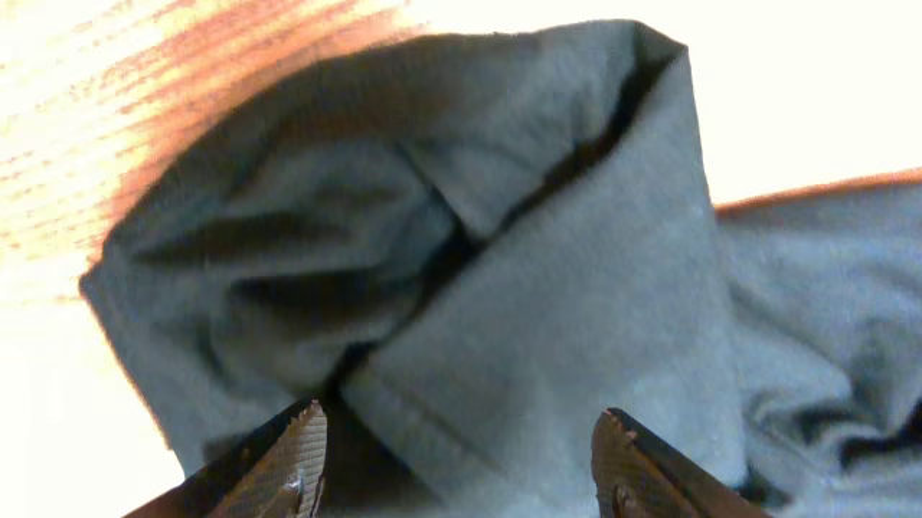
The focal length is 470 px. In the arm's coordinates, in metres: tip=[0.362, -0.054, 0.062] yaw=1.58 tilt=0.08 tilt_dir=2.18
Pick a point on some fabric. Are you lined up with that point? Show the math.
Fabric: at (427, 249)
Where the gripper would land: (446, 279)
Offset right in the image: about -0.006 m
Offset up in the image: about 0.009 m
Image right, in the arm's axes = (cos(yaw), sin(yaw)) = (cos(1.58), sin(1.58)) = (-0.009, 1.000)
Image up, in the arm's axes = (-sin(yaw), cos(yaw)) = (-1.000, -0.009)
Move = offset right * image right + offset up * image up = -0.006 * (-0.009, 1.000) + 0.009 * (-1.000, -0.009) = (-0.009, -0.006) m
New position = tip + move = (0.362, -0.054) + (-0.009, -0.006) = (0.353, -0.060) m
Length of the move = sqrt((-0.009)^2 + (-0.006)^2) = 0.011 m
Lined up (within 0.02 m)? 0.011 < 0.02, so yes
